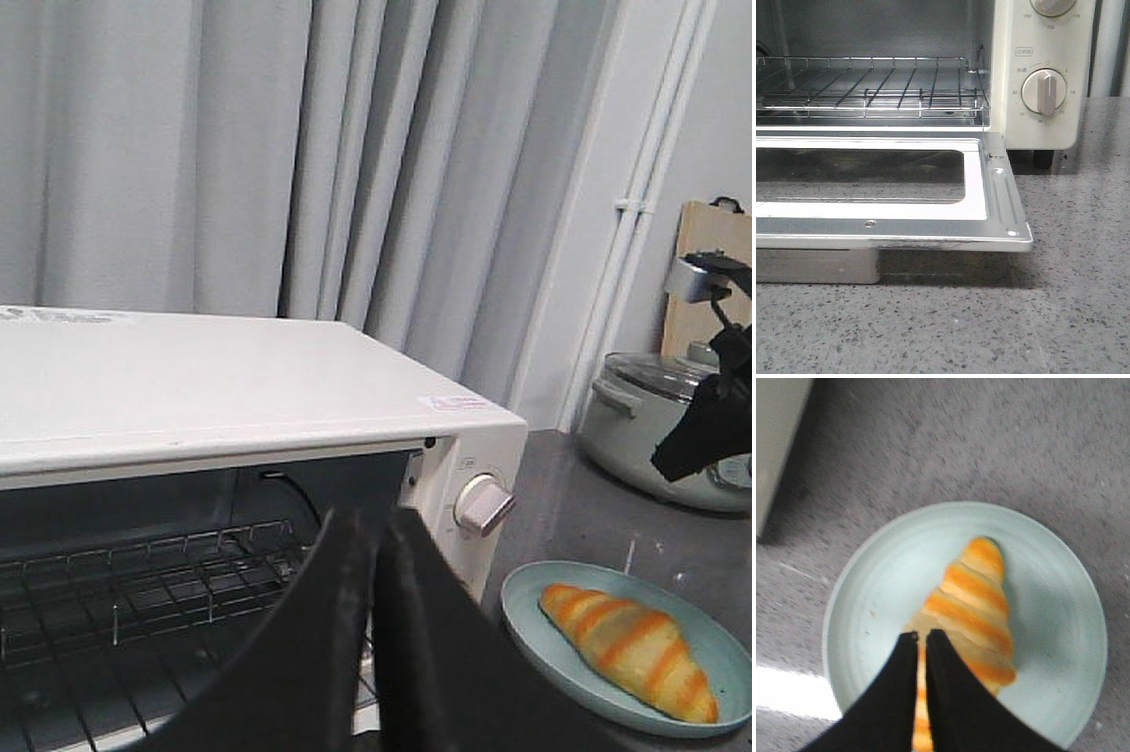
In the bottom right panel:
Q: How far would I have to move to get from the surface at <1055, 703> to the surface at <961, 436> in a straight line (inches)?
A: 9
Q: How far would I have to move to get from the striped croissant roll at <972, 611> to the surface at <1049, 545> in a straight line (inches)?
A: 3
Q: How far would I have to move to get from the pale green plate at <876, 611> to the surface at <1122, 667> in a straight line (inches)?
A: 8
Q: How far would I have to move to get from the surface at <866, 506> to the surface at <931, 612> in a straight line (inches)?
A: 4
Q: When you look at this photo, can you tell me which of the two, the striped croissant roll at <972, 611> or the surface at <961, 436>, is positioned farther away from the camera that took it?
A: surface at <961, 436>
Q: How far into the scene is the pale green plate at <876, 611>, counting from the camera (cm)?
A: 29
